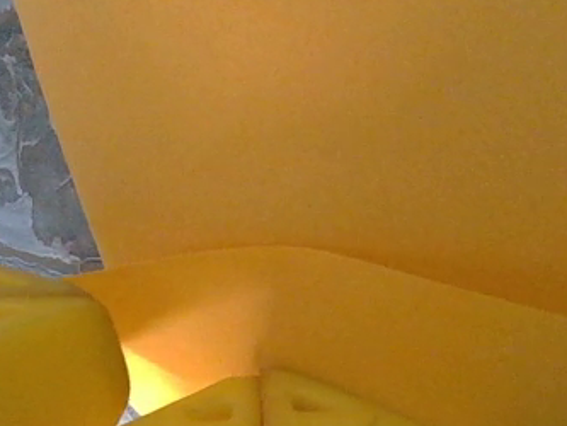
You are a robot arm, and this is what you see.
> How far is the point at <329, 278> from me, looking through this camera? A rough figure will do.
Approximately 8 centimetres.
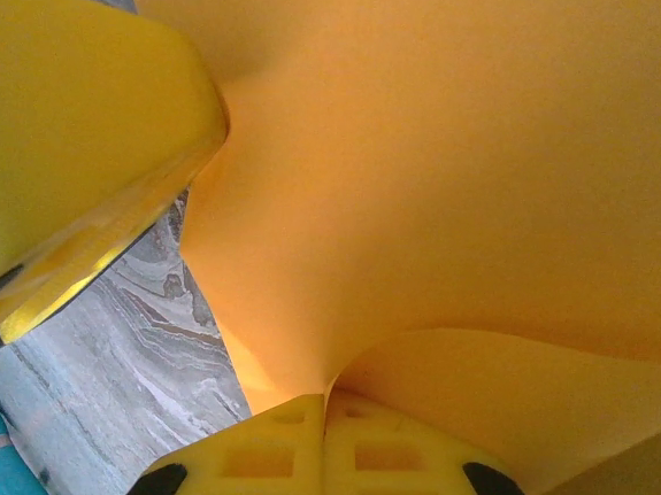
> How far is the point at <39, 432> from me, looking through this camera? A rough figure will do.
Approximately 26 centimetres.
